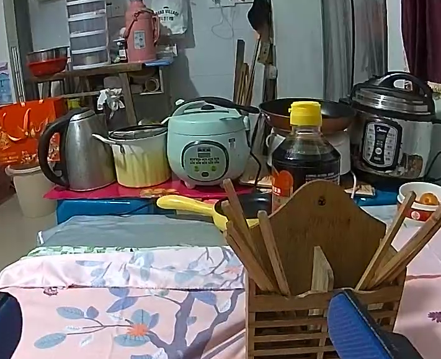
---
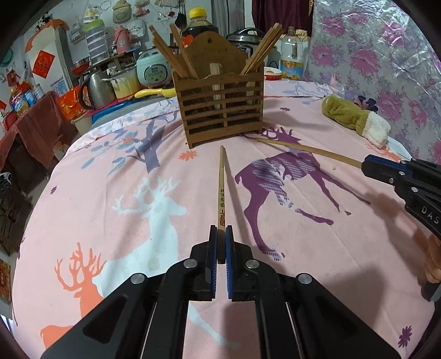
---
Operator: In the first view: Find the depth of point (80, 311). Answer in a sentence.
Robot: Point (80, 311) sits about 471 millimeters away.
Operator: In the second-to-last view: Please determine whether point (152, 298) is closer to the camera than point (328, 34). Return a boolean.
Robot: true
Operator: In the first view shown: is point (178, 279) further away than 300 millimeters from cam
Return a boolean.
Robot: true
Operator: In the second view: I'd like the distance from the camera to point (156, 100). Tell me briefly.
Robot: 564 millimeters or so.
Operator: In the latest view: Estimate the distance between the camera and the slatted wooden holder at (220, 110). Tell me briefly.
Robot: Depth: 256 millimeters.
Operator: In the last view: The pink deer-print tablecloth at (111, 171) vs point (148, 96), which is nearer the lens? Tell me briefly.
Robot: The pink deer-print tablecloth at (111, 171), I think.
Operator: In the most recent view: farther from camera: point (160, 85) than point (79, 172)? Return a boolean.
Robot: true
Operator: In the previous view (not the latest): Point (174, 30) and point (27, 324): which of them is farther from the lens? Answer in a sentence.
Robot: I'd go with point (174, 30).
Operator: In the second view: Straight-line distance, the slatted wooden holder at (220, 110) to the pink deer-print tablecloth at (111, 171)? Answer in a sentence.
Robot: They're about 217 millimeters apart.
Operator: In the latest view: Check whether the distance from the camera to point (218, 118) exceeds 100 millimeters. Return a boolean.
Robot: true
